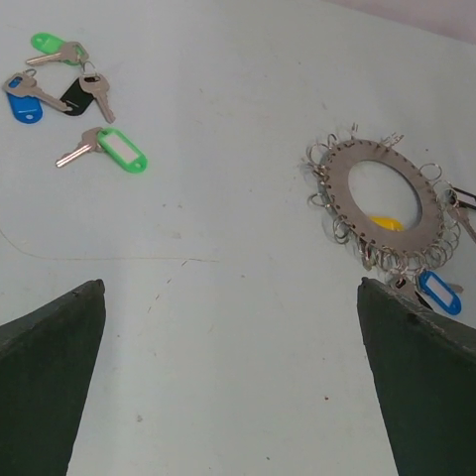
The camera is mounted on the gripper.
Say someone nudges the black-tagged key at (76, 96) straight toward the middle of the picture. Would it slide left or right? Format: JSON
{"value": "right"}
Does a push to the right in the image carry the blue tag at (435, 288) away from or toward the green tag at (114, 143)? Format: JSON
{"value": "away from"}
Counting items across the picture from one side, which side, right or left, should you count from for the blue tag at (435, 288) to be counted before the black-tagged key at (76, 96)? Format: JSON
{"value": "right"}
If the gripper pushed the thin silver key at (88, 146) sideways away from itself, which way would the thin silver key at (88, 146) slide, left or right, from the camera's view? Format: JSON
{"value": "left"}
